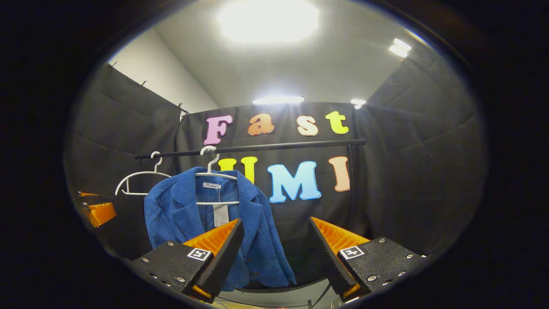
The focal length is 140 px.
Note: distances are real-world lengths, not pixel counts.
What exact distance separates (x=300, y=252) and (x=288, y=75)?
2785 millimetres

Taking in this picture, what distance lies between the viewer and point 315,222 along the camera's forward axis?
136 mm

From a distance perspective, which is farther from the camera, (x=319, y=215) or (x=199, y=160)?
(x=199, y=160)

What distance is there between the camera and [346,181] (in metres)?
0.932

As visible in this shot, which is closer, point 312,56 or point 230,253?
point 230,253

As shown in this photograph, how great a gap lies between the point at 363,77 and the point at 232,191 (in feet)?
9.853

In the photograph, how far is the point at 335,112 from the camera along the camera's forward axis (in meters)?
1.214

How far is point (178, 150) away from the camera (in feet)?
3.546

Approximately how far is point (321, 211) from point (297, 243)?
1.051 feet

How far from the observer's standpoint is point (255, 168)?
104.8cm

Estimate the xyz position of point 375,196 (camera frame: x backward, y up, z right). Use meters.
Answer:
(-0.763, -0.325, 0.732)

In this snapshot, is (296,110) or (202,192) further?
(296,110)

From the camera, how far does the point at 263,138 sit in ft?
3.784

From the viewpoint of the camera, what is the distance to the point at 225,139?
1174 millimetres

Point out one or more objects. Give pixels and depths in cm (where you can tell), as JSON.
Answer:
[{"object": "jacket", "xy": [185, 219], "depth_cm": 27.0}, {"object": "empty hanger", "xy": [137, 180]}]

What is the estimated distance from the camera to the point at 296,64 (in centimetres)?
173.6

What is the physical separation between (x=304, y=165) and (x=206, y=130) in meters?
0.989

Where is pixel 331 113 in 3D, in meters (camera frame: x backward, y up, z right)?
(-1.211, 0.488, 0.549)
